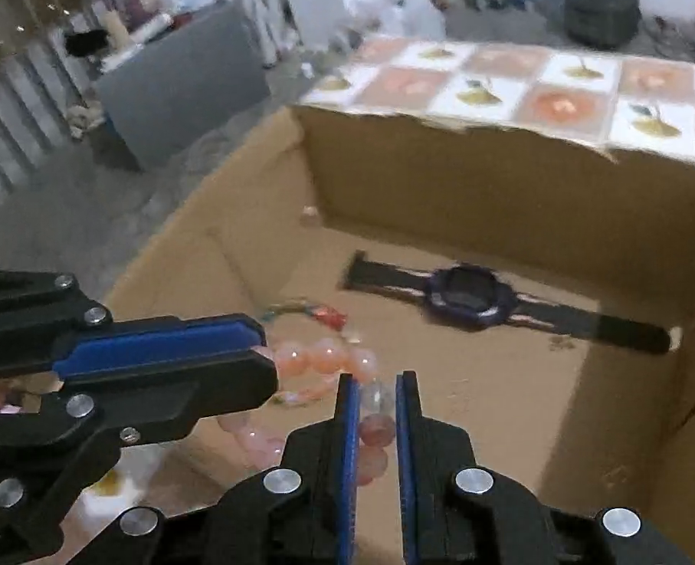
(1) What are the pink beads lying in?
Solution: A cardboard box
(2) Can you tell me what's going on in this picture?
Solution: Black and blue gripper jaws reach into an open cardboard box that holds a dark wristwatch and some beaded jewelry.
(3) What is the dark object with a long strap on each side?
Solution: A wristwatch
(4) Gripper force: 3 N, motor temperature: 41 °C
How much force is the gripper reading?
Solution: The gripper force reading is 3 N.
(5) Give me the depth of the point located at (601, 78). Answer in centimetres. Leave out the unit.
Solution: 44.7
